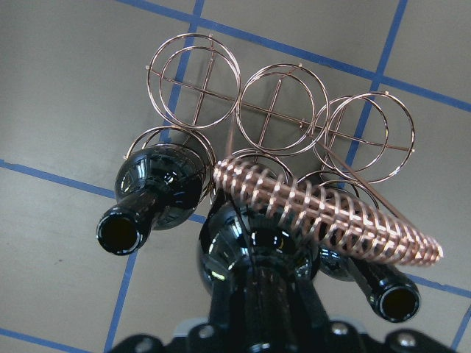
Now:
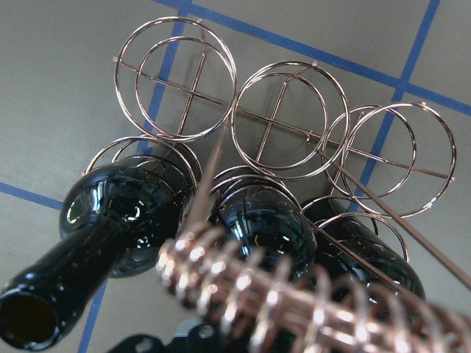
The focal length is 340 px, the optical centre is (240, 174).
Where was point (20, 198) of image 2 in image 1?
[63, 185]
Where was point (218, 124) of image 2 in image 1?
[227, 115]
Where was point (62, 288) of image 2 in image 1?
[139, 215]
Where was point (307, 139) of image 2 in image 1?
[300, 126]
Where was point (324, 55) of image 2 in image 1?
[311, 55]
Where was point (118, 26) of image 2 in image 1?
[140, 38]
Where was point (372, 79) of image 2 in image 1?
[352, 74]
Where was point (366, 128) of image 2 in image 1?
[349, 116]
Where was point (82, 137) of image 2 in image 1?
[113, 132]
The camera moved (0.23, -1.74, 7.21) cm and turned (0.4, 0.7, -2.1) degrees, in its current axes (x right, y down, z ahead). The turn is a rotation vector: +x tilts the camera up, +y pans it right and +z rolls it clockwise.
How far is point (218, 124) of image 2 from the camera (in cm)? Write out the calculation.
In image 1: (227, 115)
Lens distortion: small
Corrected for the turn = (227, 115) rotated by (-0.4, -0.7, 2.1) degrees = (225, 117)
Parallax in x = 225 - 218 = 7 px, too small to triangulate
Depth ≈ 33.3 cm
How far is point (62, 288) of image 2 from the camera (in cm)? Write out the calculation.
In image 1: (139, 215)
Lens distortion: small
Corrected for the turn = (139, 215) rotated by (-0.4, -0.7, 2.1) degrees = (133, 214)
Parallax in y = 214 - 288 = -74 px
Pixels from centre = 214 - 174 = 40 px
Depth = (focal length * move down - pixels from centre * move ahead) / parallax = (340 * (-1.74) - 40 * 7.21) / (-74) = (-591.6 - 288.4) / (-74) = -880 / (-74) = 11.9 cm
